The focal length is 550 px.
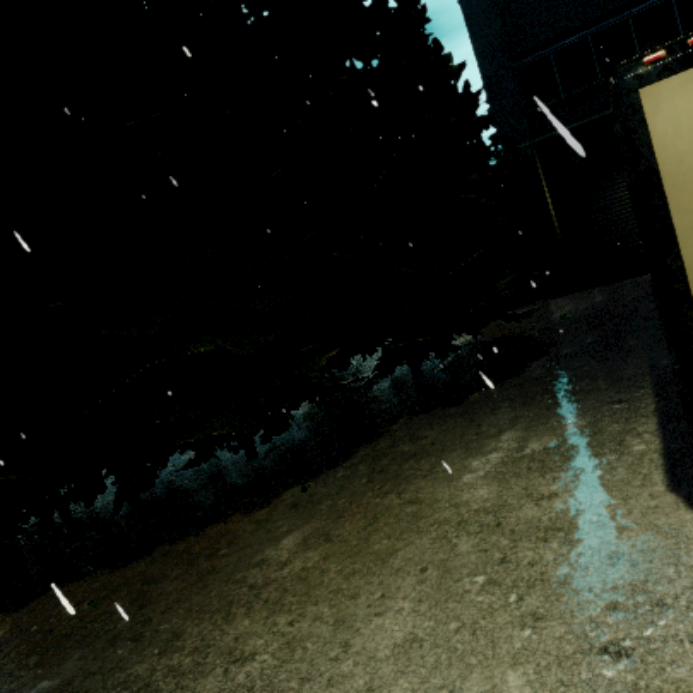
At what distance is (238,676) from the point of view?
4695mm

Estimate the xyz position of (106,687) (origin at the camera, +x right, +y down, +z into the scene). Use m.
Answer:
(-2.17, 3.10, 5.24)

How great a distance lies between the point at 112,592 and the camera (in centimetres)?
724

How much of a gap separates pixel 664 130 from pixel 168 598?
265 inches

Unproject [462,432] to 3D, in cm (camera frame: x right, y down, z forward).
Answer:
(185, 133, 853)

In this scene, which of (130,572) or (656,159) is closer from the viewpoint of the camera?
(656,159)

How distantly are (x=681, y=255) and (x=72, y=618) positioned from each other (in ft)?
24.8

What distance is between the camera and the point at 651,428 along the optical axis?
640cm

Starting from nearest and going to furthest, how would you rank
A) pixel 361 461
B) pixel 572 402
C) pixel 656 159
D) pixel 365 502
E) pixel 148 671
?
pixel 656 159 → pixel 148 671 → pixel 365 502 → pixel 572 402 → pixel 361 461

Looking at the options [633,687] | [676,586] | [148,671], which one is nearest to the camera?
[633,687]

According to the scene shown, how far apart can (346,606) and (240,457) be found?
689 cm

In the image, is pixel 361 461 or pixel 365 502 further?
pixel 361 461

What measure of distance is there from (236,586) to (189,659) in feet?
3.59

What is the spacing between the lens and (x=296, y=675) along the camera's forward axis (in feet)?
14.6

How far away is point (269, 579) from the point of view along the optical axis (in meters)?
6.13

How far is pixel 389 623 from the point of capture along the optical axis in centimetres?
465

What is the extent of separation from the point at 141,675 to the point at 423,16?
72.9 feet

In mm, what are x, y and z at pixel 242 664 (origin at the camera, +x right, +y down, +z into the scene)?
(-875, 2718, 4835)

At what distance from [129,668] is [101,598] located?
2058 mm

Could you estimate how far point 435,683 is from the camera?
12.6ft

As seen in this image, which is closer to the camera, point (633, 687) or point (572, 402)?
point (633, 687)

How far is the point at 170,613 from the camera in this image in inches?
243

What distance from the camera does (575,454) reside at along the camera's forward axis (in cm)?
644
